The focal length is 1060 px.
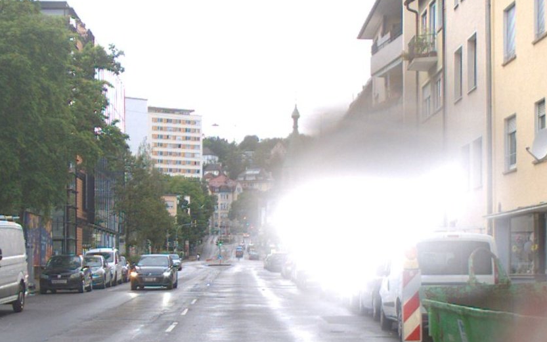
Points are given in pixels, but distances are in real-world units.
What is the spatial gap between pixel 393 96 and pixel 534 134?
2762 cm

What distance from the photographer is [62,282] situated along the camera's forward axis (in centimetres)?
3958

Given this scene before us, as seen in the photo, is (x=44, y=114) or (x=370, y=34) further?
(x=370, y=34)

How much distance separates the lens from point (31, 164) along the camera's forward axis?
42234 mm

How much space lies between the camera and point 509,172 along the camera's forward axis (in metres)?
31.1

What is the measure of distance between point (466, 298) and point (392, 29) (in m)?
43.5

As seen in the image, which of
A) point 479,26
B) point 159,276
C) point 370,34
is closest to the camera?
point 479,26

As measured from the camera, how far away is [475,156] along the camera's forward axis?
34829 mm

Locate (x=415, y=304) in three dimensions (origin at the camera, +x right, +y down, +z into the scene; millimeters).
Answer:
(2136, 1901, 15834)

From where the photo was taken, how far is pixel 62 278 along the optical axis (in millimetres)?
39558

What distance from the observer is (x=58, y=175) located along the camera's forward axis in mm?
43303

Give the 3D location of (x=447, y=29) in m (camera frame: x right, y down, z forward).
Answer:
(6.36, -4.90, 39.35)

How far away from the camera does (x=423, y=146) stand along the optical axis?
45.0m

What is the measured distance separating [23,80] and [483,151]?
18125mm

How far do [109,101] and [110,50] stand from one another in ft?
10.3

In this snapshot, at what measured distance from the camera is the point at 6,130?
41.2 meters

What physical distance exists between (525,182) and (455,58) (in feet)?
31.1

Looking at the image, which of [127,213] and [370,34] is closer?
[370,34]

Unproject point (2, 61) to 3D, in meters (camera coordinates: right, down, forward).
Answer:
(-9.93, -3.81, 39.20)

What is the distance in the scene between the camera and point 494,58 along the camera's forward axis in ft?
108

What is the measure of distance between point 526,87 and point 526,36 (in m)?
1.38

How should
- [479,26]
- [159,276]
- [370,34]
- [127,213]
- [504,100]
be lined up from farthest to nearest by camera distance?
[127,213] > [370,34] > [159,276] > [479,26] > [504,100]

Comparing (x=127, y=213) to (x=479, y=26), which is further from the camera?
(x=127, y=213)
